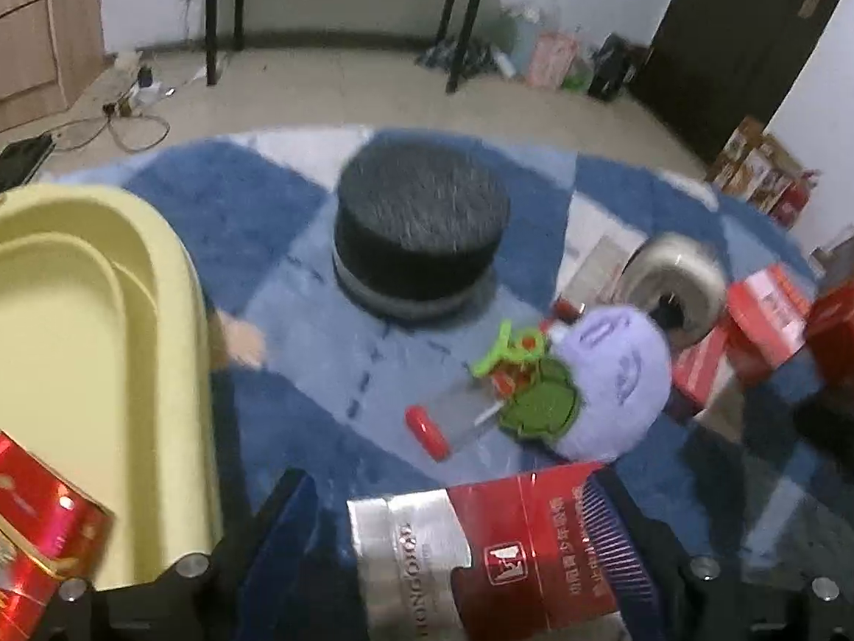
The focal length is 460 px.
the round metal tin at (x=673, y=272) camera range (centimetres) = 15.8
